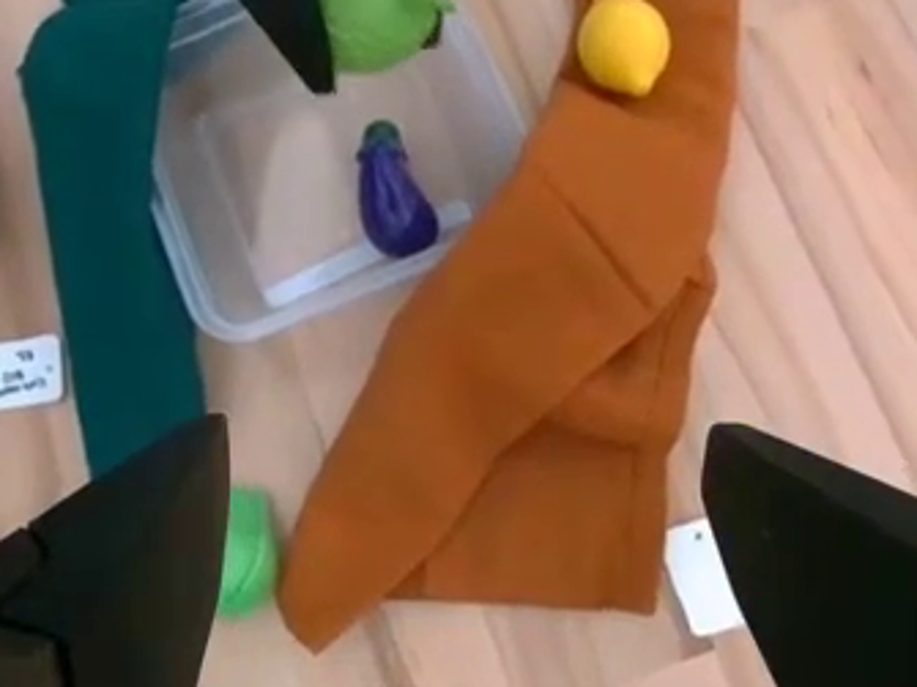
### Viewed in portrait after an anticlockwise quarter-turn, does the yellow lemon lie toward the bottom or top?
Top

### Looking at the front of a transparency of this image, is the purple eggplant on the left or right of the yellow lemon?
Left

